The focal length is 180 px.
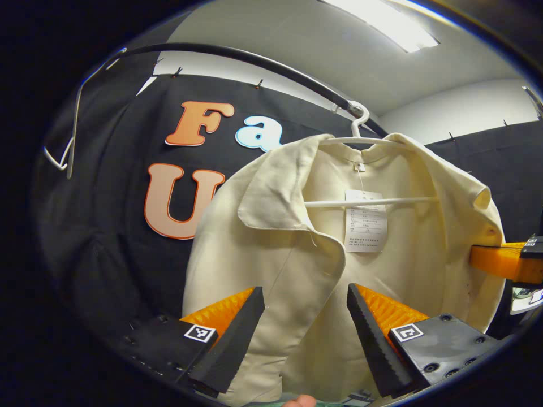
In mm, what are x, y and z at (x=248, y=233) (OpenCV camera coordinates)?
(-26, 37, 194)

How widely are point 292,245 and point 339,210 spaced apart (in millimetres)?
68

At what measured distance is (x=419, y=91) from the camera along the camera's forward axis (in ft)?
4.42

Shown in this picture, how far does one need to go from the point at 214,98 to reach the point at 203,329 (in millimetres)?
984

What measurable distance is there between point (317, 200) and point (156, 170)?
0.67 meters

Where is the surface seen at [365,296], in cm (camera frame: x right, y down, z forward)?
(6.4, 7.7, 10.1)

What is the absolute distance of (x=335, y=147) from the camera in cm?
22.4

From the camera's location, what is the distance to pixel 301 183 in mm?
182

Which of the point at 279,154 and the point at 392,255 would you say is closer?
the point at 392,255

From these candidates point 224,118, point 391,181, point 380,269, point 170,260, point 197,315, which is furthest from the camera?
point 224,118

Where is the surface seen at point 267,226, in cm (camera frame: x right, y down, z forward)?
(-0.4, 2.5, 17.3)

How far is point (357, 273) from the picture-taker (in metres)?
0.16

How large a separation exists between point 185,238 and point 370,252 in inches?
23.91

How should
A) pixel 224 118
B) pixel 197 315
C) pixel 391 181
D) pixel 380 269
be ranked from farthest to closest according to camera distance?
pixel 224 118
pixel 391 181
pixel 380 269
pixel 197 315

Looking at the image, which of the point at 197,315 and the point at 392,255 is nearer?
the point at 197,315

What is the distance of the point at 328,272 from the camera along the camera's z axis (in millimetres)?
165

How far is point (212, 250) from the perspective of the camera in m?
0.19

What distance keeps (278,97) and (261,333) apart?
110.6 centimetres

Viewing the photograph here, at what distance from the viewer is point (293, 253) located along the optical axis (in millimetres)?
184

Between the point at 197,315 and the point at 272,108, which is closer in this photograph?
the point at 197,315

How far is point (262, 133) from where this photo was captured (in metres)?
0.78

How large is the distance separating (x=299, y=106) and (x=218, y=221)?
0.97 m

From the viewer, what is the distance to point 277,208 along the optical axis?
175 mm
